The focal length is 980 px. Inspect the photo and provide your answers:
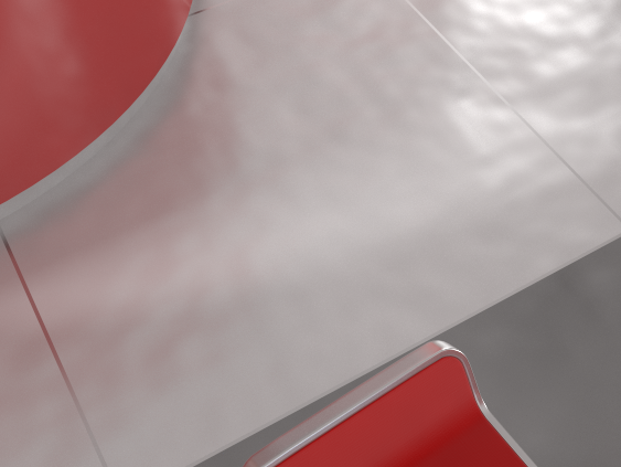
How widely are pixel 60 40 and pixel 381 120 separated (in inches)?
38.1

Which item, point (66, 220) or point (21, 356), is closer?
point (21, 356)

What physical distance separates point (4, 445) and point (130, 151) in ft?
3.10

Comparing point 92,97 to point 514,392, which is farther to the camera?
point 92,97

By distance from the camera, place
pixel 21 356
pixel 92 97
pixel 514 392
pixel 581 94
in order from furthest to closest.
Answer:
pixel 581 94, pixel 92 97, pixel 21 356, pixel 514 392

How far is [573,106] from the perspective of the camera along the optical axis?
117 inches

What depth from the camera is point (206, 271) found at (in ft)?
8.81

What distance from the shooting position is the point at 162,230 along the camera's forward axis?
2.78 metres

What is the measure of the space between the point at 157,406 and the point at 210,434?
155mm

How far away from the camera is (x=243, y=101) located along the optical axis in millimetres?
3082

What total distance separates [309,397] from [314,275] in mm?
365

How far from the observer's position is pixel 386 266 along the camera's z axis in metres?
2.65

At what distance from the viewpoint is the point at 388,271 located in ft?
8.67

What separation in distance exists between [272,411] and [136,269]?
58 cm

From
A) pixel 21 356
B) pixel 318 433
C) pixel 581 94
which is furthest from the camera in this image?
pixel 581 94

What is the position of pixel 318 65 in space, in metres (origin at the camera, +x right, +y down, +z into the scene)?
(0.02, -0.54, 3.16)

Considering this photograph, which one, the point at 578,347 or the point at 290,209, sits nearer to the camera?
the point at 578,347

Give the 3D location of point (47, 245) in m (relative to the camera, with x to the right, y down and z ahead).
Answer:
(-0.72, 0.03, 2.77)

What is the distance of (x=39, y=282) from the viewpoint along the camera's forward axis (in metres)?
2.70

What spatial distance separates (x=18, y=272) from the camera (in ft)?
8.94

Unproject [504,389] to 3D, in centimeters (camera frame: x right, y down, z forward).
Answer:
(48, 38, 240)

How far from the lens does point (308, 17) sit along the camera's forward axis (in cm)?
332

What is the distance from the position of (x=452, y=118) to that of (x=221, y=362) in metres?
1.06
